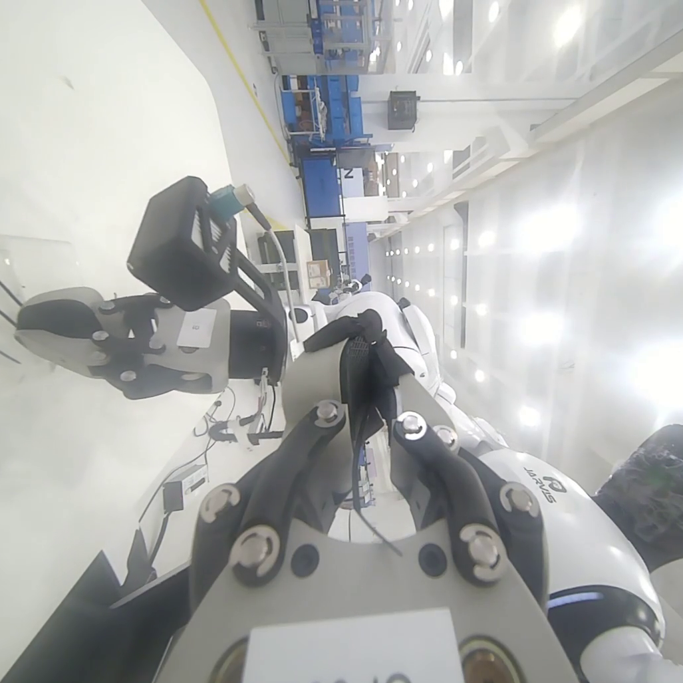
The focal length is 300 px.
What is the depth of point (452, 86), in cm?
460.7
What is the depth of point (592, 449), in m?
4.017
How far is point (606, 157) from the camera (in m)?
3.852
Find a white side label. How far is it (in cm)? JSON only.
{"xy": [403, 657], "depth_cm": 4.9}
